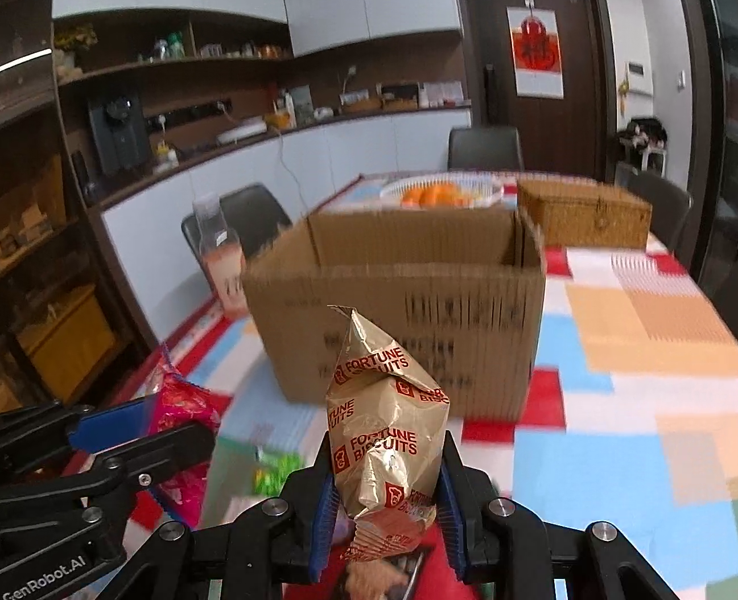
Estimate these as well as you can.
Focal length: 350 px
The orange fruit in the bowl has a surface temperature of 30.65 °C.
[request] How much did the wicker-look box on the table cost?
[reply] I can't tell its price from the photo.
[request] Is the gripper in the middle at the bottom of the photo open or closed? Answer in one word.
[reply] Closed
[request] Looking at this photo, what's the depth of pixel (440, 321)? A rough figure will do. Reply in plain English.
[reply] Pixel (440, 321) sits 9in from the camera.
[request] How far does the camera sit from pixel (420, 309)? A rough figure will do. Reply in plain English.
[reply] Seen from the camera, pixel (420, 309) lies at a depth of 9in.
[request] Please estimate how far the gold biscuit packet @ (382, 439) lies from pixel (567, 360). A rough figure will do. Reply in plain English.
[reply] The vector from the gold biscuit packet @ (382, 439) to pixel (567, 360) has a length of 13in.
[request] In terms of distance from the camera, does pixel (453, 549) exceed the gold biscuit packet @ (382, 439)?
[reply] No
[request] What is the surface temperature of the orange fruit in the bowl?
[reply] The surface temperature of the orange fruit is 30.65 °C.
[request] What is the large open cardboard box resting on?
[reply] It is on the table with the colourful patchwork-patterned covering.
